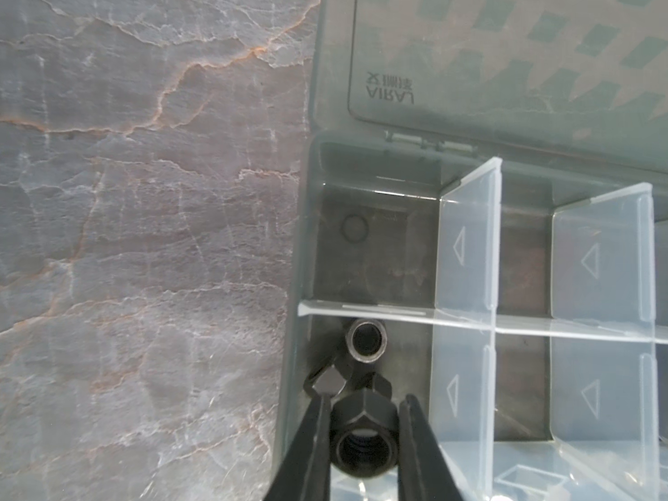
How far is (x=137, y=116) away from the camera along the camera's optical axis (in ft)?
0.538

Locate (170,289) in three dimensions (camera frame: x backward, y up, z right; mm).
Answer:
(-158, -18, -80)

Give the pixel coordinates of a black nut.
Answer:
(364,431)

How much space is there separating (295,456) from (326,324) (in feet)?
0.280

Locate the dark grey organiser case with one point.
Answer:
[295, 357]

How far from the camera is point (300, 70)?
0.172 metres

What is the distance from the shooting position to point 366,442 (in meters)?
0.087

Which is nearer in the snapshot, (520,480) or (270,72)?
(520,480)

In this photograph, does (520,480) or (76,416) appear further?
(76,416)

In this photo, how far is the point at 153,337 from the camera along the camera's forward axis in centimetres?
15.6

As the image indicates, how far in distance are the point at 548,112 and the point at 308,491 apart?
22.2 centimetres

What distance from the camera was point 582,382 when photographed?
141 mm

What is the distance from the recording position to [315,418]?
84 mm

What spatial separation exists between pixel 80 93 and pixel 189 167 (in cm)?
6.2

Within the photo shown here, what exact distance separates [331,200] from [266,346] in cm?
7.9

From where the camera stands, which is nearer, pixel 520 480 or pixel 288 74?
pixel 520 480

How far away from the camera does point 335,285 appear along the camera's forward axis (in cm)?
16.1

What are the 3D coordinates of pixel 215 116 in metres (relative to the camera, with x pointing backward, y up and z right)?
(-0.167, 0.068, -0.063)

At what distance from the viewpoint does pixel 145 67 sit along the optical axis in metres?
0.166
